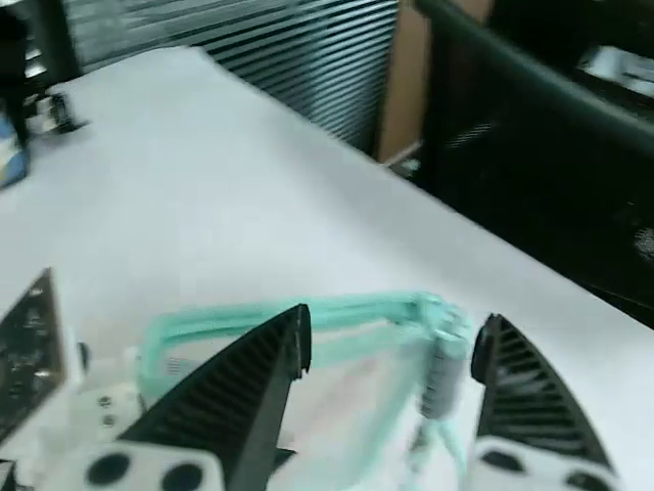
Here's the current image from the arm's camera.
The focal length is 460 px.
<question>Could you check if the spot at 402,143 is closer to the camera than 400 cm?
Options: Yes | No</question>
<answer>Yes</answer>
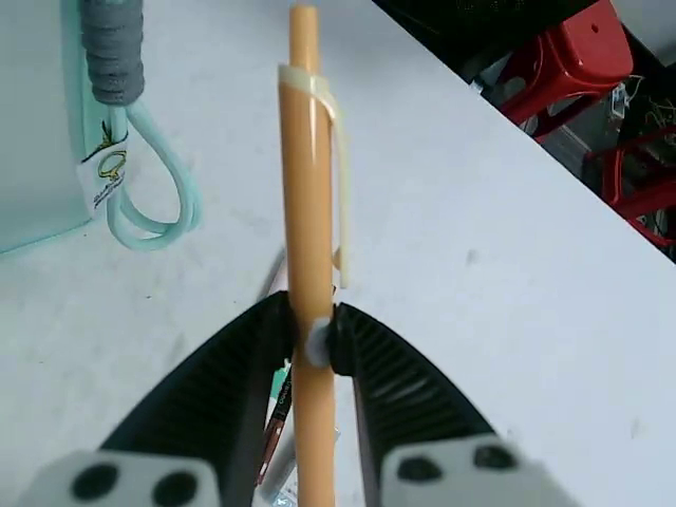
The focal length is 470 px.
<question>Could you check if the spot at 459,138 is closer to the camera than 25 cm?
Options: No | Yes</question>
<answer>No</answer>
